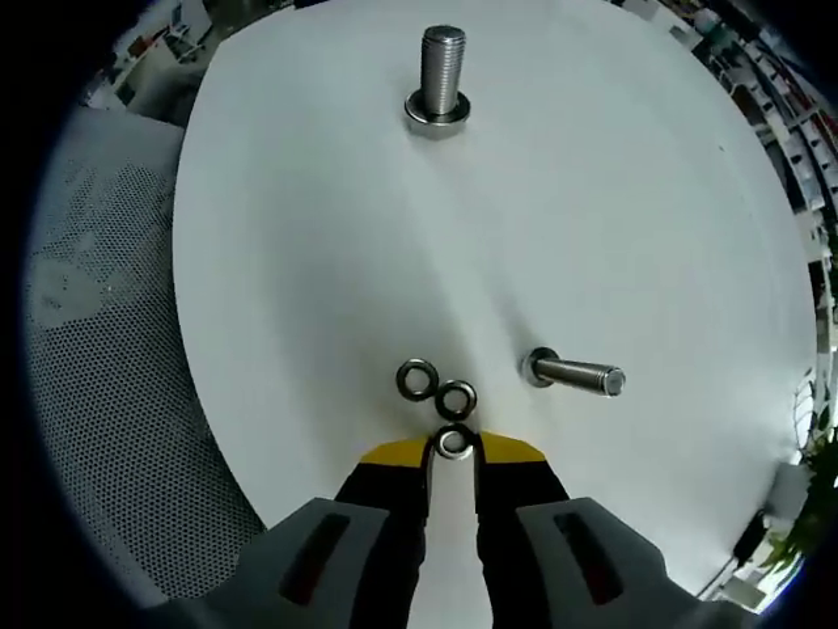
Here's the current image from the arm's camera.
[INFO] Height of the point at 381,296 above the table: 0.0in.
